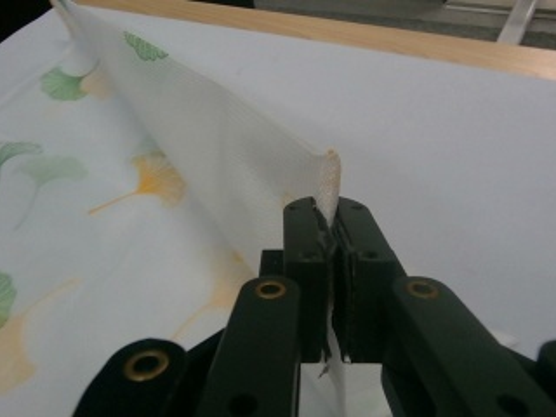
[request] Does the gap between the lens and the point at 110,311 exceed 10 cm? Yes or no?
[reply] yes
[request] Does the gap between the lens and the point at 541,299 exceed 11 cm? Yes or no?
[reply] yes
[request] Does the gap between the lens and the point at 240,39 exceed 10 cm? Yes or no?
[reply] yes
